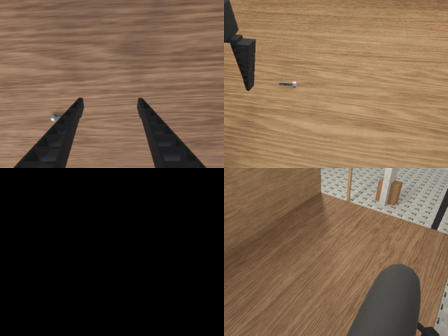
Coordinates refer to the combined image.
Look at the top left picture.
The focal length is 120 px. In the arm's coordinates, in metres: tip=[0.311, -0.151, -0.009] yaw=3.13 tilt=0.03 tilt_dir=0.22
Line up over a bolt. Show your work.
Bolt: at (55, 117)
Where the gripper would land: (111, 92)
Gap right in the image ≈ -0.092 m
Gap up in the image ≈ -0.048 m
Image right, in the arm's axes = (cos(yaw), sin(yaw)) = (cos(3.13), sin(3.13)) = (-1.000, 0.012)
Image up, in the arm's axes = (-sin(yaw), cos(yaw)) = (-0.012, -1.000)
Move = gap right * image right + gap up * image up = -0.092 * (-1.000, 0.012) + (-0.048) * (-0.012, -1.000) = (0.093, 0.047) m
New position = tip + move = (0.311, -0.151) + (0.093, 0.047) = (0.404, -0.104) m
Length of the move = sqrt(0.093^2 + 0.047^2) = 0.104 m
Lined up before moving (within 0.02 m)? 0.104 >= 0.02, so no
